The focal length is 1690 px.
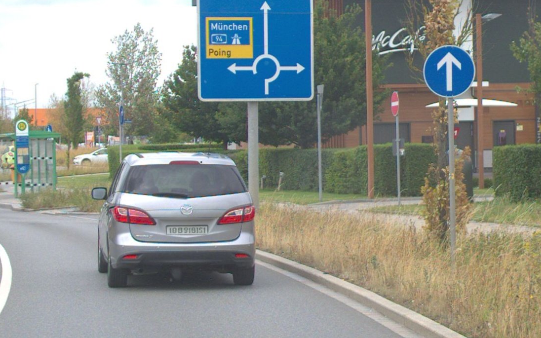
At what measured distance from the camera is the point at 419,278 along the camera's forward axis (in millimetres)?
17549

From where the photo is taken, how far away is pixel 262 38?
118 feet

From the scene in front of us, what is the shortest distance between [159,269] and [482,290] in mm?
4752

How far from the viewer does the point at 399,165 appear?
161ft

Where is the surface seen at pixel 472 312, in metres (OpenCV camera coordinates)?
(1.75, 1.24, 14.62)

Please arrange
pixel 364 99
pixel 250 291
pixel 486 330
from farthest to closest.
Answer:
pixel 364 99, pixel 250 291, pixel 486 330

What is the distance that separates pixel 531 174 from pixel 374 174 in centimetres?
1151

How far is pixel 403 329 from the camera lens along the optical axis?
1500 cm

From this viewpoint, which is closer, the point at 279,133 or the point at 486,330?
the point at 486,330

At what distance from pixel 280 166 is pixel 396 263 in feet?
138

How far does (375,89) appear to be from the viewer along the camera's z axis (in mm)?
56478

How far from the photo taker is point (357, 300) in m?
18.5

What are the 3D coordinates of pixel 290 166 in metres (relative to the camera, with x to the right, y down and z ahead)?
(0.72, -0.11, 58.84)

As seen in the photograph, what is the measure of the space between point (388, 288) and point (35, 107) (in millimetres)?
47231

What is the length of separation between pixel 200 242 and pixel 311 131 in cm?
3737

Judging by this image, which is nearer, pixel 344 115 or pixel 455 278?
pixel 455 278

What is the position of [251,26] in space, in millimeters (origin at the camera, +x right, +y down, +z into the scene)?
(-400, -2999, 35952)

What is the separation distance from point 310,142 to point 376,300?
40.6 metres

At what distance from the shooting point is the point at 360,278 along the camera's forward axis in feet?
65.6

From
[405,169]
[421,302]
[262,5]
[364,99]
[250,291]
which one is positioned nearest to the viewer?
[421,302]

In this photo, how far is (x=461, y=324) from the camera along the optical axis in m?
14.3

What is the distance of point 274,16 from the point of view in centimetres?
3605
